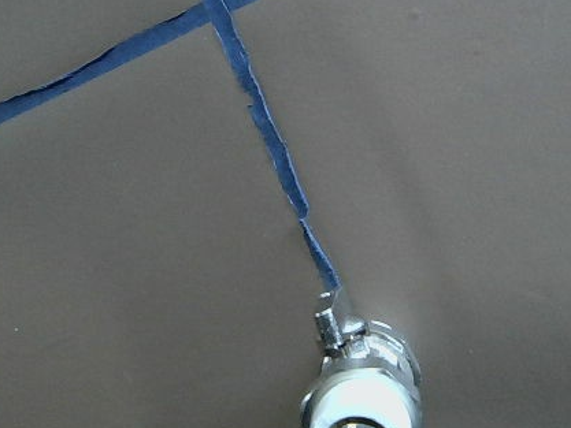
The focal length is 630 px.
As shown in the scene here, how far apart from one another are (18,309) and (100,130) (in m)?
0.099

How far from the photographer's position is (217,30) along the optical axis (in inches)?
11.38

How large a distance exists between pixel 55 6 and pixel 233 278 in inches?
6.11

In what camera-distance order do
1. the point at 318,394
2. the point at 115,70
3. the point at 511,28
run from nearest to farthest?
1. the point at 318,394
2. the point at 511,28
3. the point at 115,70

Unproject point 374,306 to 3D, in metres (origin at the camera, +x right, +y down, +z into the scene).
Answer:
(0.041, 0.042, 0.289)

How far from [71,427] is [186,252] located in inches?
4.22

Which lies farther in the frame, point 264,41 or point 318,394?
point 264,41

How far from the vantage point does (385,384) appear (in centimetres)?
20.9

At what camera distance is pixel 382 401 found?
204mm

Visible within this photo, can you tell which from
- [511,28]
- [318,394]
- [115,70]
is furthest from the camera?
[115,70]

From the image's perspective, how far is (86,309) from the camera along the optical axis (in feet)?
1.035

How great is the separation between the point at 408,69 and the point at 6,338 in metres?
0.236

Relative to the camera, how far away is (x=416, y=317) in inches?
11.27

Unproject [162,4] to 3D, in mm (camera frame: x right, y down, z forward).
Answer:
(-57, -98, 293)

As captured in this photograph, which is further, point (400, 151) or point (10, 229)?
point (10, 229)

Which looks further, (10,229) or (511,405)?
(10,229)

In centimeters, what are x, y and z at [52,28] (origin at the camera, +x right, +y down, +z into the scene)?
(-11.1, -8.9, 30.4)

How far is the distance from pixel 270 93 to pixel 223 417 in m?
0.155

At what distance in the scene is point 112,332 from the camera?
1.031ft

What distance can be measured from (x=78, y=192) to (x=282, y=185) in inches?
3.95

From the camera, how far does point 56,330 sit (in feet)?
1.048

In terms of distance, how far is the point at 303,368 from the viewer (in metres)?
0.298

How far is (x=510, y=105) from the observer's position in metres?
0.269
